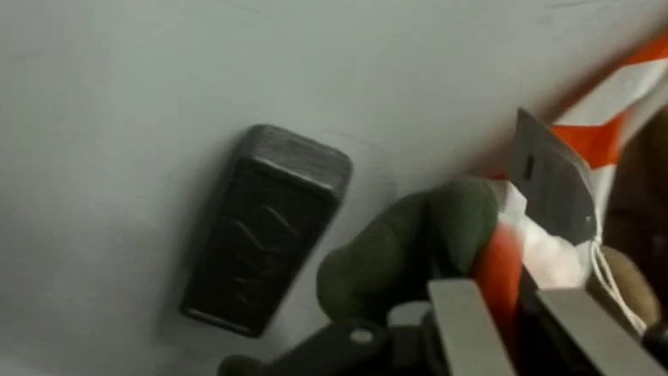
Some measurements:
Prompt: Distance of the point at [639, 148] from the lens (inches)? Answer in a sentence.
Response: Relative to the camera, the point at [639, 148] sits at a depth of 9.7 in.

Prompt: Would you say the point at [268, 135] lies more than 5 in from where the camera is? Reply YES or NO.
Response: YES

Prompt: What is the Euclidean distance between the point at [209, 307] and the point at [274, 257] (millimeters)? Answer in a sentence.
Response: As the crow flies, the point at [209, 307] to the point at [274, 257] is 64 mm.

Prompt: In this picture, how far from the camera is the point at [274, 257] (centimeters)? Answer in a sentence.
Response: Looking through the camera, the point at [274, 257] is about 31.9 cm away.

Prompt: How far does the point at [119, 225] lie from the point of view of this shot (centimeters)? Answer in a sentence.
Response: From the viewpoint of this photo, the point at [119, 225] is 35.6 cm away.

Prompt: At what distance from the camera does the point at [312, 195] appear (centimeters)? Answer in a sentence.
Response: Along the camera's viewing axis, the point at [312, 195] is 28.3 cm out.

